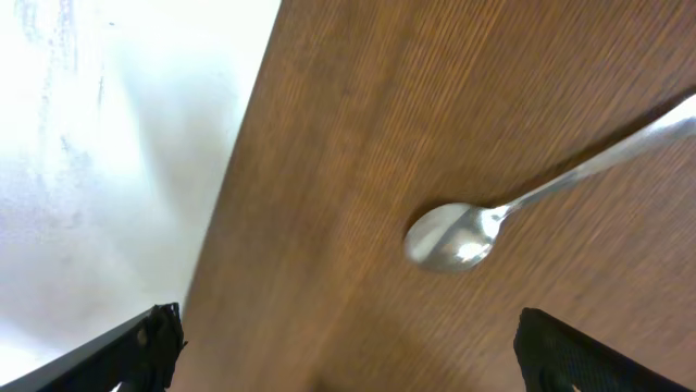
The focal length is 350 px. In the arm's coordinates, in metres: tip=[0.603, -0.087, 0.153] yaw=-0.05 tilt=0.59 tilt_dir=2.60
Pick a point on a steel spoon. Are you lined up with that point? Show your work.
Steel spoon: pixel (452, 234)
Going straight down, the gripper lands at: (464, 218)
Error right in the image ≈ -0.006 m
Error up in the image ≈ -0.011 m
Image right, in the arm's axes = (cos(yaw), sin(yaw)) = (cos(-0.05), sin(-0.05)) = (0.999, -0.050)
Image up, in the arm's axes = (-sin(yaw), cos(yaw)) = (0.050, 0.999)
Move = error right * image right + error up * image up = -0.006 * (0.999, -0.050) + (-0.011) * (0.050, 0.999) = (-0.007, -0.011) m
Target = tip + move = (0.603, -0.087) + (-0.007, -0.011) = (0.596, -0.098) m
Length of the move = sqrt((-0.007)^2 + (-0.011)^2) = 0.013 m
Lined up (within 0.02 m)? 0.013 < 0.02, so yes
